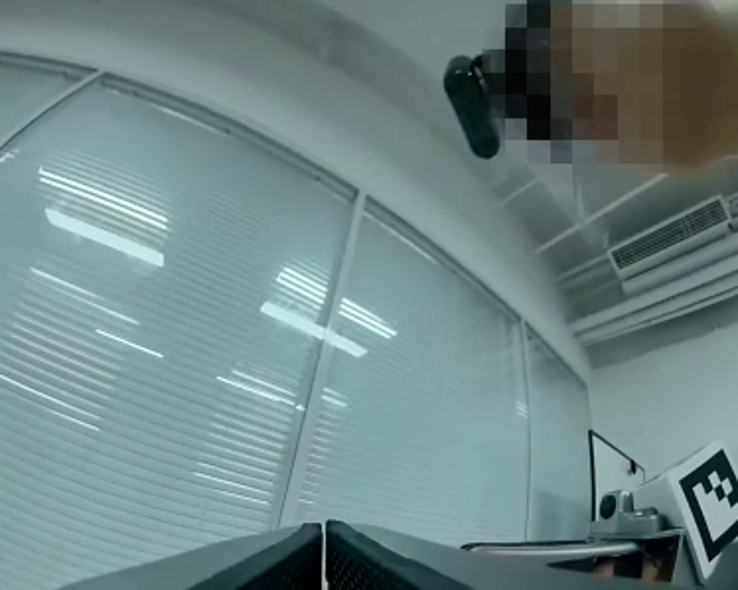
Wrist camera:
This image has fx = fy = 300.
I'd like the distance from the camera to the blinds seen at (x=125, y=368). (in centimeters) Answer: I'd estimate 46.8 centimeters.
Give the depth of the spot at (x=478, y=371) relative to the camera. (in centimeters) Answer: 124.0 centimeters.
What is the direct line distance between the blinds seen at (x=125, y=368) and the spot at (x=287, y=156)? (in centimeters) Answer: Estimated: 95.3 centimeters.
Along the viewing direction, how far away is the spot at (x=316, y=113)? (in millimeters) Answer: The depth is 1390 millimeters.
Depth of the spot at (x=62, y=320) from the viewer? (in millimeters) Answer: 424 millimeters.
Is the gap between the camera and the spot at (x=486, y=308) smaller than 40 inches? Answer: no
